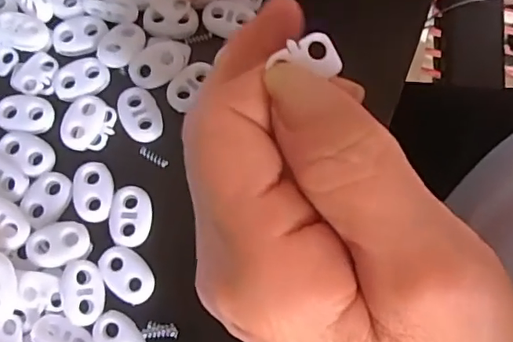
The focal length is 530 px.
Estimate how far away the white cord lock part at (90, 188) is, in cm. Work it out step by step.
Edges: (93, 161), (93, 222)
Real span ≈ 2.3 cm
Span in the image = 222 − 161 = 61 px
Distance from the camera = focal length × real span / span in the image = 530 × 2.3 / 61 = 20.0 cm
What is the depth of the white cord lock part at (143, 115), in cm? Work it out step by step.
Edges: (140, 88), (140, 142)
Real span ≈ 2.1 cm
Span in the image = 142 − 88 = 54 px
Distance from the camera = focal length × real span / span in the image = 530 × 2.1 / 54 = 20.6 cm
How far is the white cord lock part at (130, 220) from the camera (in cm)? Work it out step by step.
Edges: (130, 185), (130, 247)
Real span ≈ 2.3 cm
Span in the image = 247 − 185 = 62 px
Distance from the camera = focal length × real span / span in the image = 530 × 2.3 / 62 = 19.7 cm
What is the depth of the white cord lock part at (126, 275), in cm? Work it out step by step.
Edges: (104, 252), (149, 297)
Real span ≈ 2.3 cm
Span in the image = √((149 − 104)² + (297 − 252)²) = 64 px
Distance from the camera = focal length × real span / span in the image = 530 × 2.3 / 64 = 19.0 cm
